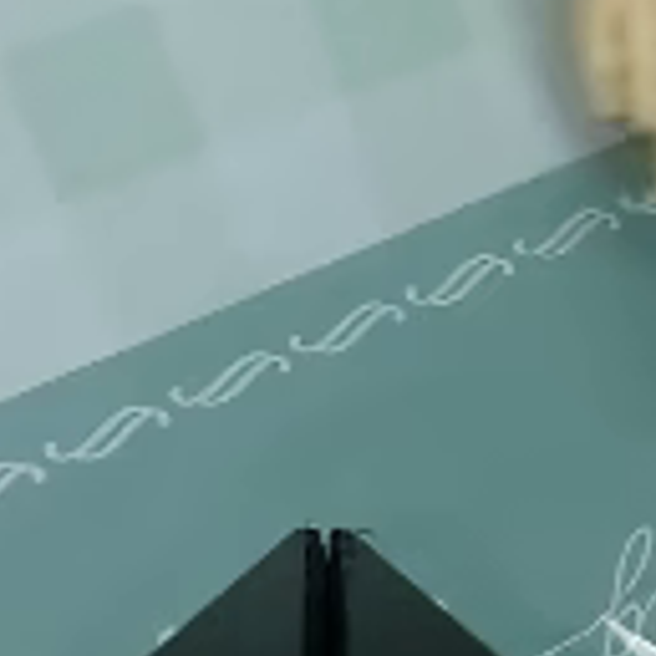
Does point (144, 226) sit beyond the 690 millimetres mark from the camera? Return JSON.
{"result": false}
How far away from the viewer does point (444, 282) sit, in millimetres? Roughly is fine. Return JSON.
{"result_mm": 340}
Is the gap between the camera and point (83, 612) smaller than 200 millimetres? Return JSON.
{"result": false}
